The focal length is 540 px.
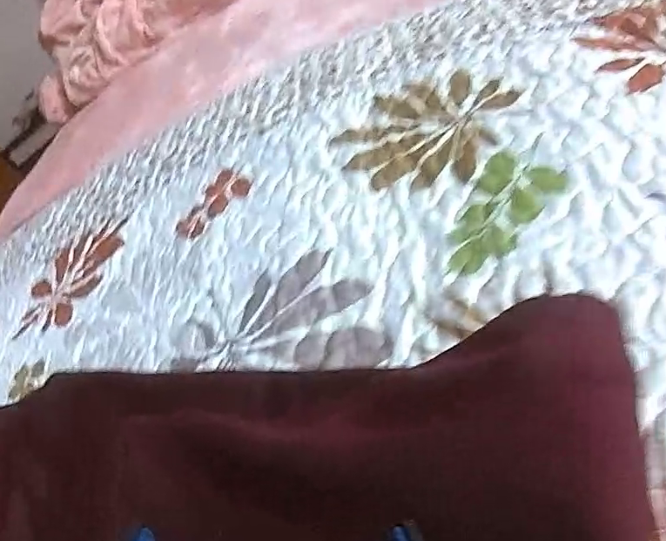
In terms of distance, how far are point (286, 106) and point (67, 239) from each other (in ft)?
1.017

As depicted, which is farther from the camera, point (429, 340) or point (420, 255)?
point (420, 255)

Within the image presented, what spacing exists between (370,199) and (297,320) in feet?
0.315

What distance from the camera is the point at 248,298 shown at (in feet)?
1.097

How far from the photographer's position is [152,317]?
1.231ft

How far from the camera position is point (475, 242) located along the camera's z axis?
0.909 feet

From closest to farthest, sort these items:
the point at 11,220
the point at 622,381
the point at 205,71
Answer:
the point at 622,381, the point at 205,71, the point at 11,220

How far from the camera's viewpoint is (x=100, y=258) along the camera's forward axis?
49.6 cm

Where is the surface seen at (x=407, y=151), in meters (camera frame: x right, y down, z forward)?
(0.051, -0.083, 0.360)

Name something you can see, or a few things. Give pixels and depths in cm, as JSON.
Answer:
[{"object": "flowered quilt", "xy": [575, 168], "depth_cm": 27.8}]

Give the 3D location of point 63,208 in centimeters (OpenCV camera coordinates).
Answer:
(-36.6, -10.1, 67.6)

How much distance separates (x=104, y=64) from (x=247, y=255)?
42.88 inches

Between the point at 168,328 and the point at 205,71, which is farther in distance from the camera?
the point at 205,71

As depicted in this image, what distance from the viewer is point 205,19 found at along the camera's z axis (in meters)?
1.099

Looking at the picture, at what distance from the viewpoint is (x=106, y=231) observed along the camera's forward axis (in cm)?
53.7

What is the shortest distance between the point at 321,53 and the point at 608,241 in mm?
428

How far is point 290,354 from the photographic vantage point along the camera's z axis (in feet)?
0.932

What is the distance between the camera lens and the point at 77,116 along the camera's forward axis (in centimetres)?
122.2
